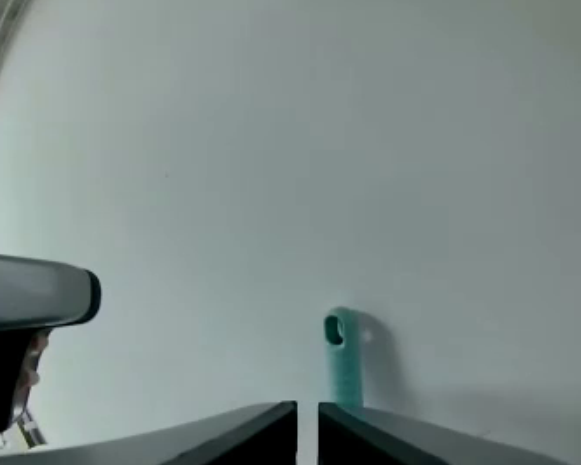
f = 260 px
- the spot at pixel <197, 100> distance from viewpoint: 22.8 centimetres
- distance the spot at pixel <197, 100> to the spot at pixel <494, 438>: 36.3 centimetres
- the spot at pixel <185, 77> z distance from camera: 23.6 centimetres
